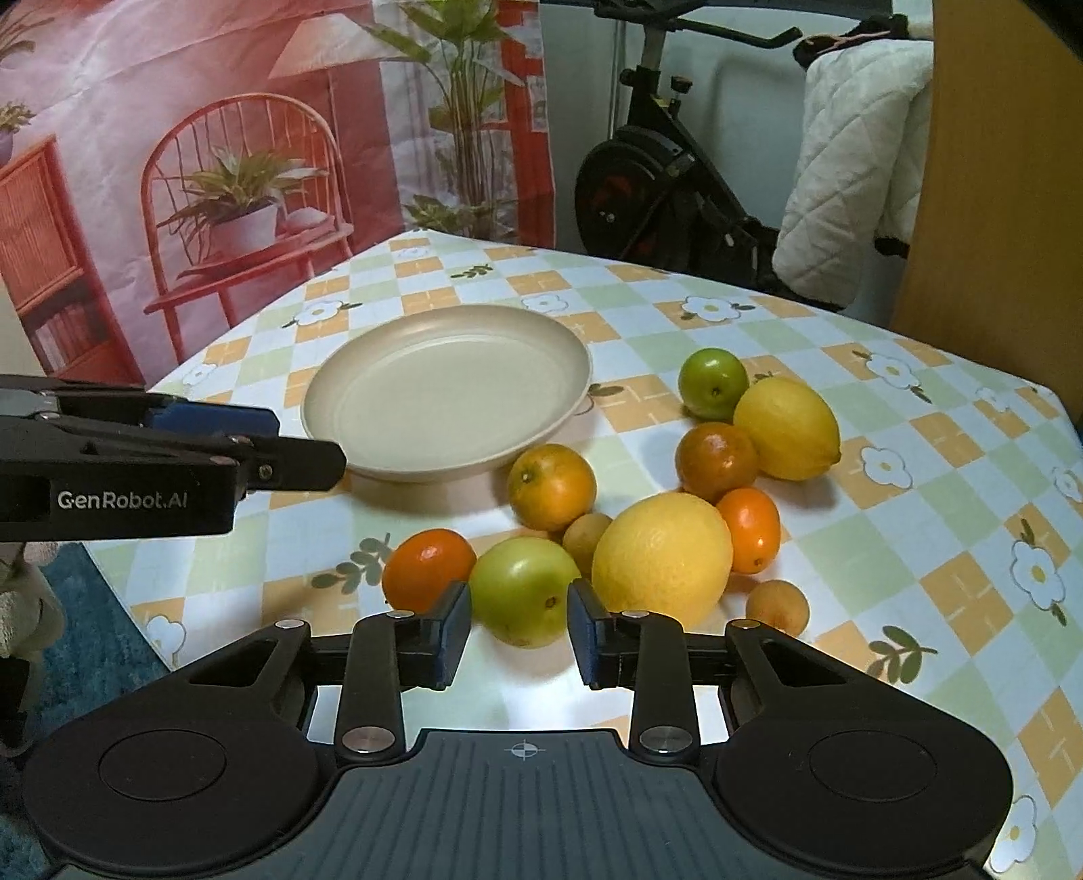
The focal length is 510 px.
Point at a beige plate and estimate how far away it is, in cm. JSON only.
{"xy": [434, 395], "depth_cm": 35.2}
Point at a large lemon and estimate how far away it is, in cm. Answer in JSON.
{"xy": [663, 557], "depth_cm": 18.6}
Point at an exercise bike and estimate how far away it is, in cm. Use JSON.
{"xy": [656, 203], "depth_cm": 117.4}
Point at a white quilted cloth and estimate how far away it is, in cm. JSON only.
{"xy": [840, 157], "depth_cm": 55.9}
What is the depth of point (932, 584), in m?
0.211
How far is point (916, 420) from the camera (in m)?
0.311
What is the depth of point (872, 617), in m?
0.206
